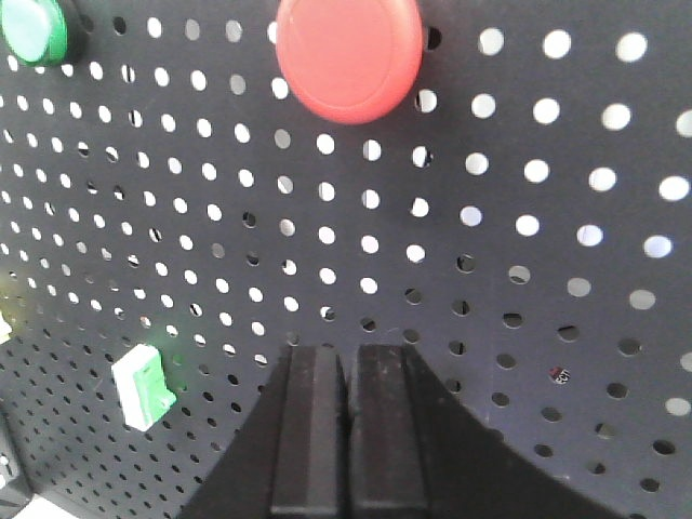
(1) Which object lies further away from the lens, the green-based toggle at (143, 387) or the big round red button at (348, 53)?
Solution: The green-based toggle
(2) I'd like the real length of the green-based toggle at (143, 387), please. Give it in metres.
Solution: 0.038 metres
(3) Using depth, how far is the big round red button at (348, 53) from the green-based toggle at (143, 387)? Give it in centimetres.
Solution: 18.6 centimetres
